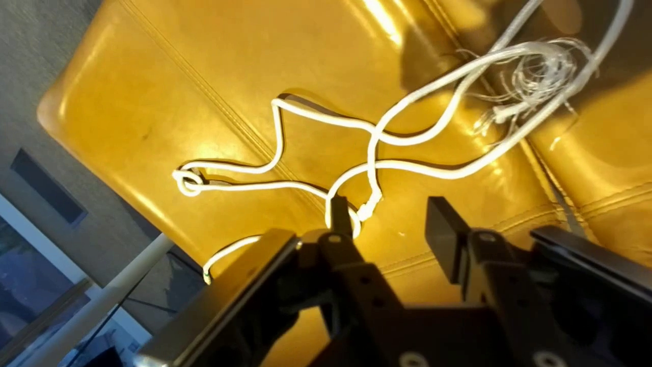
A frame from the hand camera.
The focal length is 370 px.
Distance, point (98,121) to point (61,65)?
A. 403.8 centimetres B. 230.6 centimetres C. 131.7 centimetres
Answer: C. 131.7 centimetres
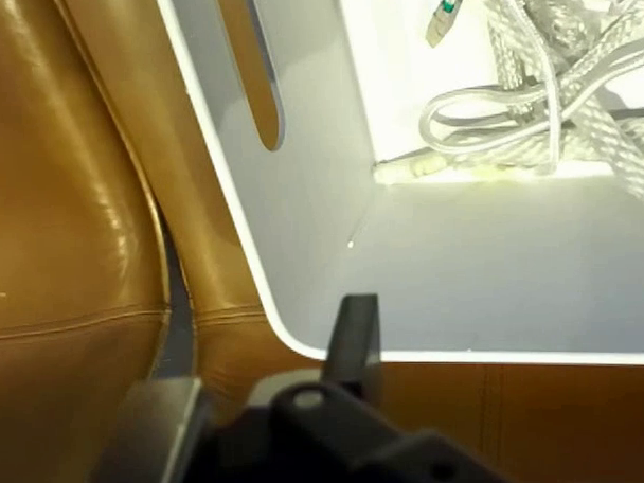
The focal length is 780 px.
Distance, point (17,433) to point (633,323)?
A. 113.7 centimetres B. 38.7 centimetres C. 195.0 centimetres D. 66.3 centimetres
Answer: B. 38.7 centimetres
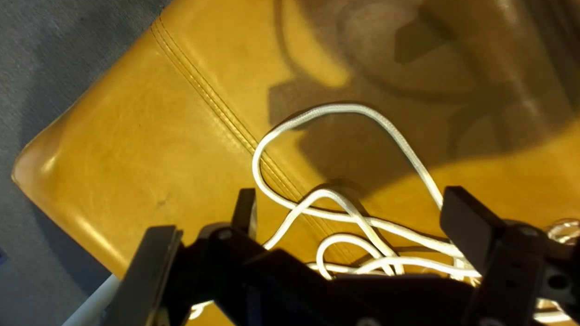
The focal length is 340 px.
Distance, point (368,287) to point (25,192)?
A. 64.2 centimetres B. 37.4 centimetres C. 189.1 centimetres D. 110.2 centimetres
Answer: B. 37.4 centimetres
